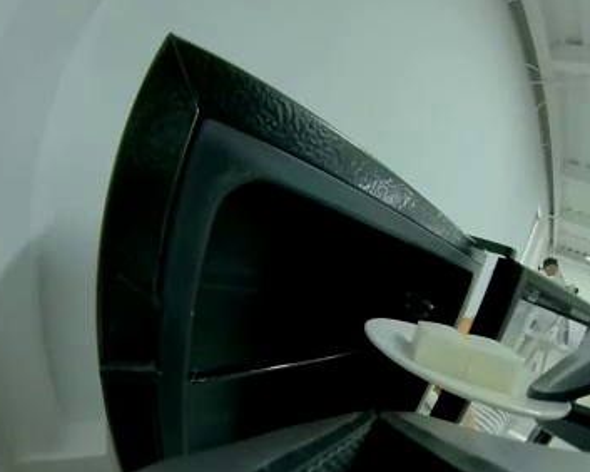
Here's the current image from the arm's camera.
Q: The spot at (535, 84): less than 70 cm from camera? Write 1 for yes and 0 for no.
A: 0
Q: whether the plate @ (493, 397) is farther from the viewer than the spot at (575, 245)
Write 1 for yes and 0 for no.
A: 0
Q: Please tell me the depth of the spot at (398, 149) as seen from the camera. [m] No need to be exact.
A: 0.84
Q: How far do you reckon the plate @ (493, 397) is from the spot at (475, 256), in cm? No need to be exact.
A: 20
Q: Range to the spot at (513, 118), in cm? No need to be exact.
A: 132
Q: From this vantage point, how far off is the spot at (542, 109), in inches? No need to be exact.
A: 63
